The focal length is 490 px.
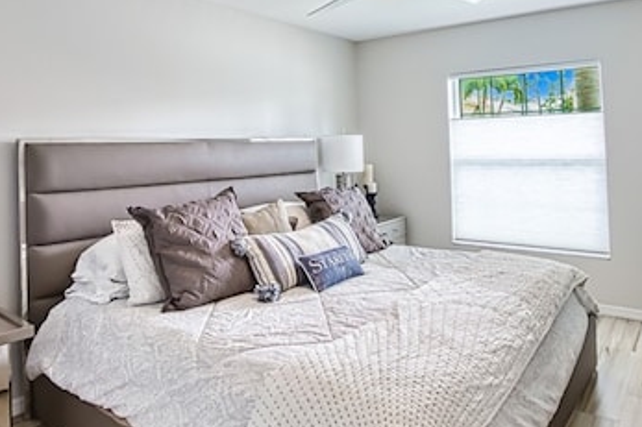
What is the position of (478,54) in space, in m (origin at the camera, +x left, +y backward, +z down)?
(-1.49, -4.31, -1.50)

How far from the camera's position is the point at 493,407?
1642mm

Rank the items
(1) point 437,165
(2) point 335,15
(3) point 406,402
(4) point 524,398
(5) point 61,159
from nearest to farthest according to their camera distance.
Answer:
(3) point 406,402 → (4) point 524,398 → (5) point 61,159 → (2) point 335,15 → (1) point 437,165

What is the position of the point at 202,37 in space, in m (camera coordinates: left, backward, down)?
(0.89, -3.66, -1.35)

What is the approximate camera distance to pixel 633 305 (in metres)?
3.87

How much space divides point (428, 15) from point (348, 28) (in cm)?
81

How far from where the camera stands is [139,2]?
3.25m

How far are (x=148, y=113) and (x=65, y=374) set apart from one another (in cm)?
168

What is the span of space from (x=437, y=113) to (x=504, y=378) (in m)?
3.38

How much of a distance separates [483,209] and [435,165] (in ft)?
2.08

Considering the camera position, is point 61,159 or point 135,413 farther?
point 61,159

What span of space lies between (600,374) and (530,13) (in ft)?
9.50

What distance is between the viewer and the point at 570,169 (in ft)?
13.4

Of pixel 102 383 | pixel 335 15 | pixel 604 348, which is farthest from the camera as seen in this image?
pixel 335 15

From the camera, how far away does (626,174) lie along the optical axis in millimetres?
3764

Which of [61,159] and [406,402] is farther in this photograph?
[61,159]

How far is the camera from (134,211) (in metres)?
2.65

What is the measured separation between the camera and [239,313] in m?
2.31

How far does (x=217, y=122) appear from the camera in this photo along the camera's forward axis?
12.6 ft

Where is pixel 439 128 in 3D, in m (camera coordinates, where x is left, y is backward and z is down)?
(-1.19, -4.69, -0.86)

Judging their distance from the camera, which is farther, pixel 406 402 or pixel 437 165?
pixel 437 165

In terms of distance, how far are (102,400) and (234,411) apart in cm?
85

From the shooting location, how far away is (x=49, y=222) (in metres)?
2.82
